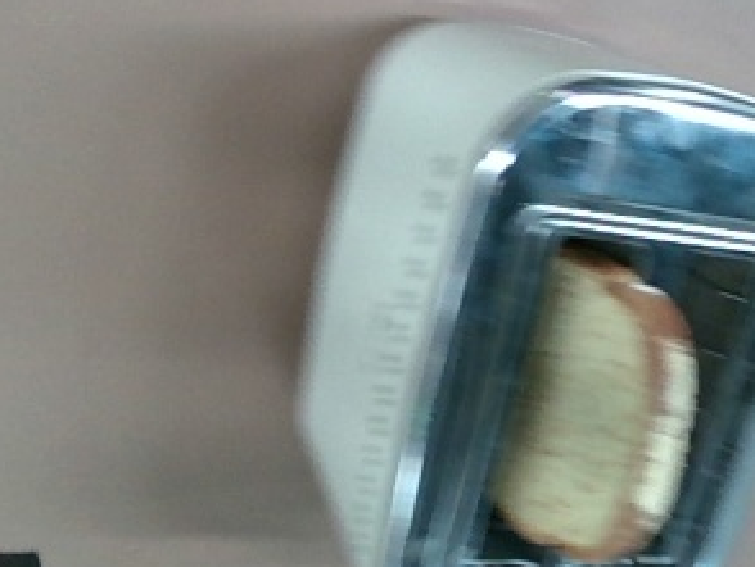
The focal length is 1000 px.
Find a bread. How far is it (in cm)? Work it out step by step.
Position in the image: (604, 411)
Edges: (565, 561), (641, 276)
Apparent size = sqrt((641 - 565)^2 + (561 - 276)^2) = 295 px
True size ≈ 11.1 cm
Depth = focal length * true size / apparent size = 1000 * 11.1 / 295 = 37.6 cm
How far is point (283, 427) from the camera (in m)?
0.54
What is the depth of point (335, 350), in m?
0.46
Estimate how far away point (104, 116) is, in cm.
46.1
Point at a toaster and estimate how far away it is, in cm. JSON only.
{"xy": [432, 345], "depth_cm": 35.3}
